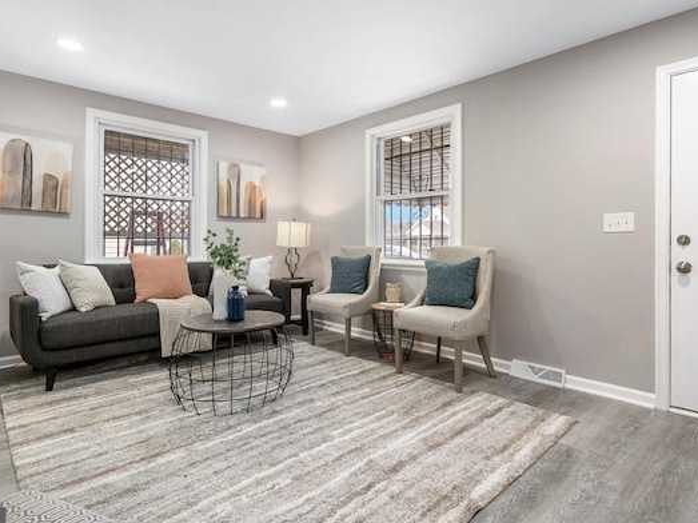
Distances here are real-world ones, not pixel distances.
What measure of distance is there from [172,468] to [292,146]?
165 inches

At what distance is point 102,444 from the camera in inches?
79.9

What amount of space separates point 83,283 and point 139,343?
643 millimetres

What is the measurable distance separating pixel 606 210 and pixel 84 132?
435 centimetres

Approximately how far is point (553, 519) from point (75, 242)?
13.2 feet

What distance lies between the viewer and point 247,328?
2.48 m

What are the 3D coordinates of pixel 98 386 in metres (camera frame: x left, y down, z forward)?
(1.78, 0.88, 2.83)

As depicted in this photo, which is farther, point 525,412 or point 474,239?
point 474,239

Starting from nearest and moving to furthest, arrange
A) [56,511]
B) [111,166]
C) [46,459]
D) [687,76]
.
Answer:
[56,511]
[46,459]
[687,76]
[111,166]

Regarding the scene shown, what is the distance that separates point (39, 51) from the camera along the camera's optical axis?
9.53 feet

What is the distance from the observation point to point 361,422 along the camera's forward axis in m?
2.32

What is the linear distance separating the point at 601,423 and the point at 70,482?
271cm

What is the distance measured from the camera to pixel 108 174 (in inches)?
153

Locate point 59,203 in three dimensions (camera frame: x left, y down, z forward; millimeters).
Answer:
(2549, -512, 3468)

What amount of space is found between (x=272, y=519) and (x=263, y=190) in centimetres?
392

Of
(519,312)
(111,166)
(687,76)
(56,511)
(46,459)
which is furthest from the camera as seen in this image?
(111,166)

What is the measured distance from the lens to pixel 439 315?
294 cm

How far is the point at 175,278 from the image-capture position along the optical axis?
12.0 feet

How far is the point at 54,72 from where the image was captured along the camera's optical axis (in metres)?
3.27

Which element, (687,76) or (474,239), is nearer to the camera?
(687,76)

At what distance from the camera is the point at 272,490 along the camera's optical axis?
1.68 m

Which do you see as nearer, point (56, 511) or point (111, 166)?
point (56, 511)

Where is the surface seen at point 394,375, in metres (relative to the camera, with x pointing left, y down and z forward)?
(-0.35, 0.89, 3.17)
